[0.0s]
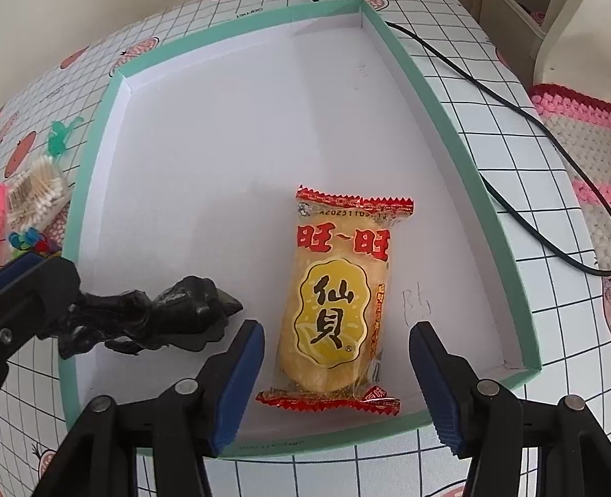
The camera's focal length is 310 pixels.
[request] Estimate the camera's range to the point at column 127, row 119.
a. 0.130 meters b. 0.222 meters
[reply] b
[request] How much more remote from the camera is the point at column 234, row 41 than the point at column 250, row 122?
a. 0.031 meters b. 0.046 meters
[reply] a
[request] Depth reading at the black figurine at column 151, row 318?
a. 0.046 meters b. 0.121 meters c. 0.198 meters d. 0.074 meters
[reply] b
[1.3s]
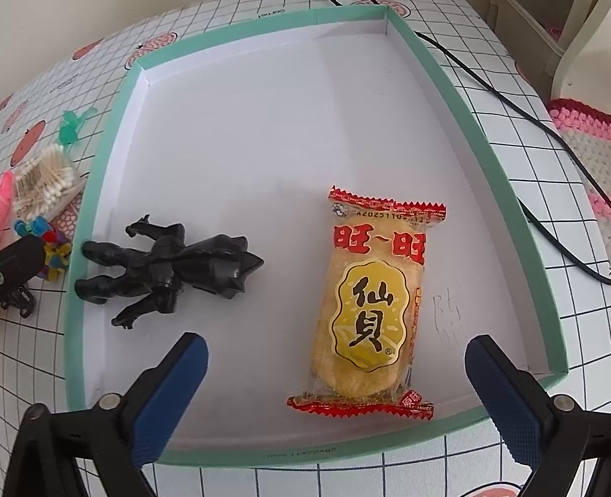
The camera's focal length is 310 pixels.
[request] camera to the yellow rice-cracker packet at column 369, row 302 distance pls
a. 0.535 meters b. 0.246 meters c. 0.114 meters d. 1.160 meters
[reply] c
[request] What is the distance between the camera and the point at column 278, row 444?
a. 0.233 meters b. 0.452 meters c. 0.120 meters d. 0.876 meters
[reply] c
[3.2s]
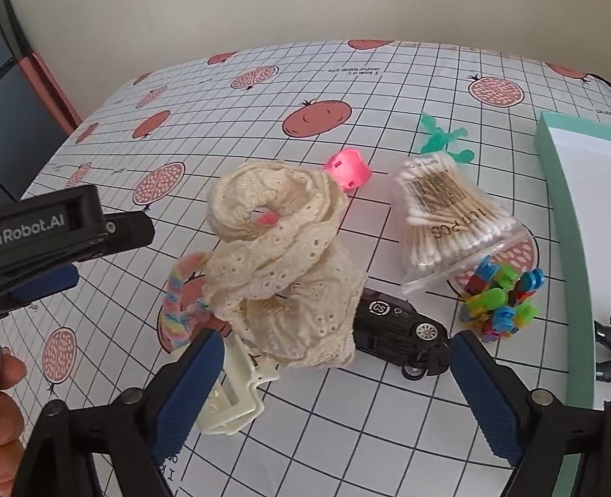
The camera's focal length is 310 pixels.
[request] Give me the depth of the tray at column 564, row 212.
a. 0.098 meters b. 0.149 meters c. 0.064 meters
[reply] b
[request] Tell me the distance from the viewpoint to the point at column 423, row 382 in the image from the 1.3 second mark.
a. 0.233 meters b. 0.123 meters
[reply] b
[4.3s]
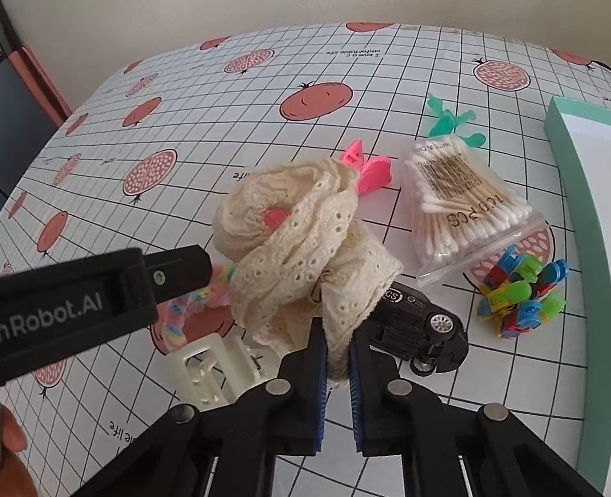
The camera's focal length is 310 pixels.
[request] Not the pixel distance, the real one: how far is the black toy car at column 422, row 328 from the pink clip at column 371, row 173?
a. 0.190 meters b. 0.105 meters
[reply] b
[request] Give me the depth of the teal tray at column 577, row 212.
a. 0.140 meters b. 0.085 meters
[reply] a
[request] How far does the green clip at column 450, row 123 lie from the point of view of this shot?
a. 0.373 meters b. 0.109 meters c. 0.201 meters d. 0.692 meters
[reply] c
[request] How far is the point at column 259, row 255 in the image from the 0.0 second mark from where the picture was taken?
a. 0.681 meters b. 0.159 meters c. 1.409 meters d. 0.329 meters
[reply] b
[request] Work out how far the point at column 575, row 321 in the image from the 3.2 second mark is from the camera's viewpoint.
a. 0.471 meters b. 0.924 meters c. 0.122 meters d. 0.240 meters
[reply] c
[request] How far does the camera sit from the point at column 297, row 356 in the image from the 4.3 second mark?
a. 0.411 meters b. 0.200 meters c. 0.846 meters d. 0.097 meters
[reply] d
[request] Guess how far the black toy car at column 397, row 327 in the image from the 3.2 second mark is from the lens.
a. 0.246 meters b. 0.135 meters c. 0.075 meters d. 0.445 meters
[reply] b
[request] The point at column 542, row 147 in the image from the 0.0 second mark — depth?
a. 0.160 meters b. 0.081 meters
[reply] a
